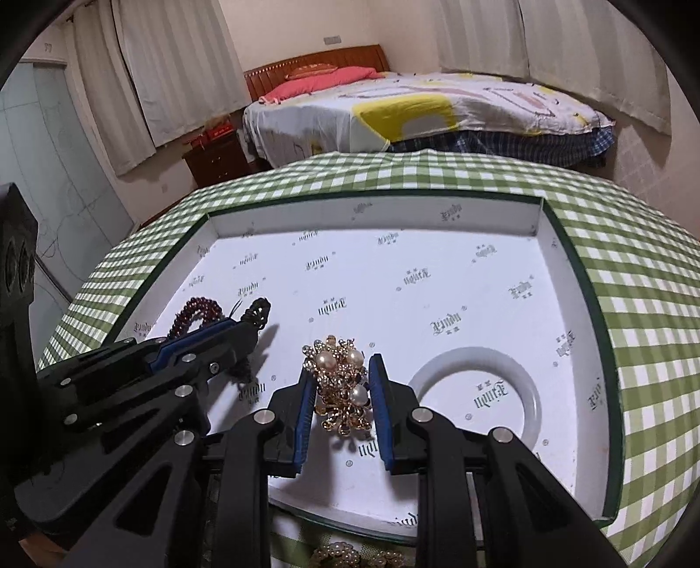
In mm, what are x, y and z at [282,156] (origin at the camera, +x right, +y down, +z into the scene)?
(-247, -605, 995)

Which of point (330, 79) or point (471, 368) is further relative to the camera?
point (330, 79)

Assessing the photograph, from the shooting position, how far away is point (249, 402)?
136 mm

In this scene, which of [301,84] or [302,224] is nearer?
[302,224]

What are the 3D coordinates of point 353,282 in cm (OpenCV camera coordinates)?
(0.8, -1.1, 17.9)

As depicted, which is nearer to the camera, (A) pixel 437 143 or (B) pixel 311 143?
(A) pixel 437 143

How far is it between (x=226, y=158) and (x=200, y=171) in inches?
8.87

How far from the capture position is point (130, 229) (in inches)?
69.64

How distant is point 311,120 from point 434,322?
592 mm

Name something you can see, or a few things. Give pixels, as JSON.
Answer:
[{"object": "pale white bangle", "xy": [477, 393]}]

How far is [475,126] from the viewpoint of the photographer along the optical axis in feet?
1.40

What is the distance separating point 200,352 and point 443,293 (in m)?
0.14

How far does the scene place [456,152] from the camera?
1.458 feet

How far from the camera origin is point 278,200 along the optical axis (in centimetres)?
22.8

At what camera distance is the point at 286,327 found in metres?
0.17

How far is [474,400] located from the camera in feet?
0.36

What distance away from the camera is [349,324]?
0.514ft

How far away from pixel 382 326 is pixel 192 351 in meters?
0.10
